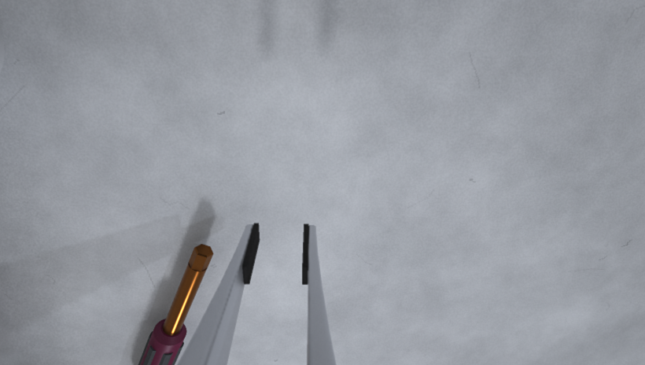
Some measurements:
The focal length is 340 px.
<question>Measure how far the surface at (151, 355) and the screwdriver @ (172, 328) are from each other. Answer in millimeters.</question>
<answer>21 mm</answer>
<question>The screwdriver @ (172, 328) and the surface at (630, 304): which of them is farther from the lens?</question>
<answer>the surface at (630, 304)</answer>
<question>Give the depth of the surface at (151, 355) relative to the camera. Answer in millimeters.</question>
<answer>183 mm</answer>
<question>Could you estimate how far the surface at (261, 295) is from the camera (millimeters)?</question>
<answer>193 mm</answer>
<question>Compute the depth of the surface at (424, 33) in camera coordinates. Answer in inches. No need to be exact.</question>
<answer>5 in</answer>
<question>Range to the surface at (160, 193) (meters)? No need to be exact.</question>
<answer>0.16 m</answer>
